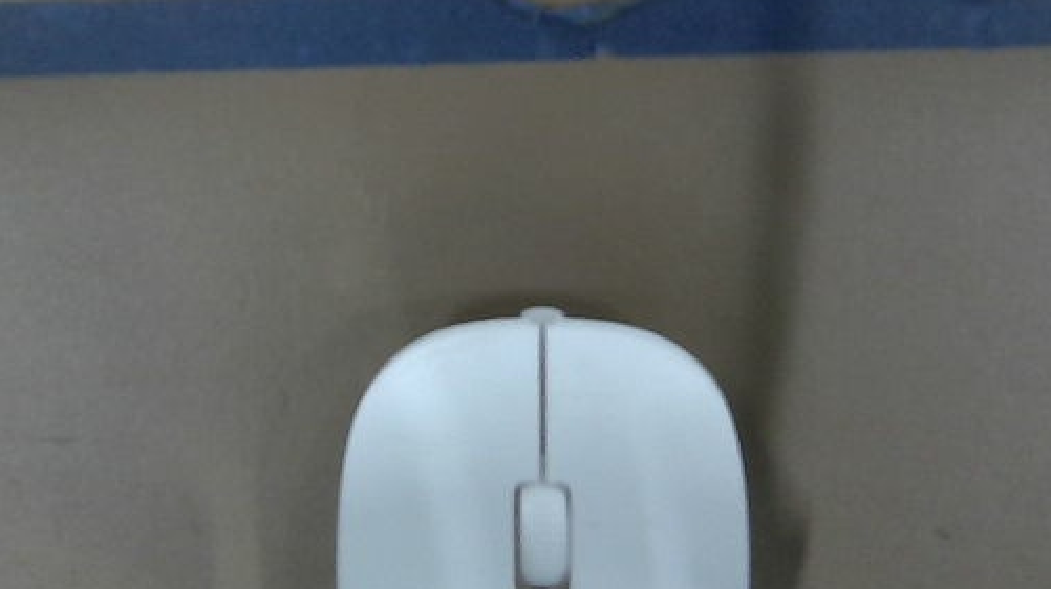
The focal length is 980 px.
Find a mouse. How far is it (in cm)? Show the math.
Position in the image: (546, 495)
Edge pixels: (338, 553), (747, 553)
Size in pixels = 747 - 338 = 409 px
True size ≈ 5.9 cm
Depth = focal length × true size / size in pixels = 980 × 5.9 / 409 = 14.1 cm
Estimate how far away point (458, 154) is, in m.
0.141
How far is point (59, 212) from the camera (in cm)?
14.5
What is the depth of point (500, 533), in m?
0.139
